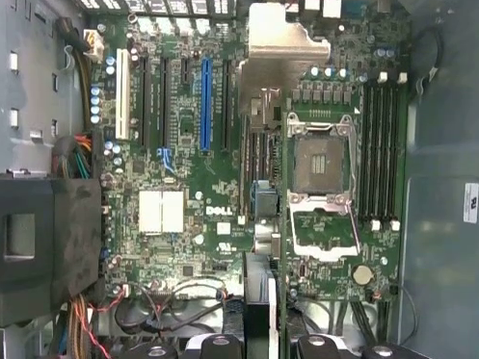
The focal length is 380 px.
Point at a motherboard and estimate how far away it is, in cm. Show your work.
Location: (203, 182)
Edge pixels: (94, 145), (403, 150)
Size in pixels = sqrt((403 - 94)^2 + (150 - 145)^2) = 309 px
True size ≈ 31.0 cm
Depth = focal length * true size / size in pixels = 380 * 31.0 / 309 = 38.1 cm
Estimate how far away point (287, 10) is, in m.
0.363
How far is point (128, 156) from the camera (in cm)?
38.1
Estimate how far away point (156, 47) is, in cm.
37.6
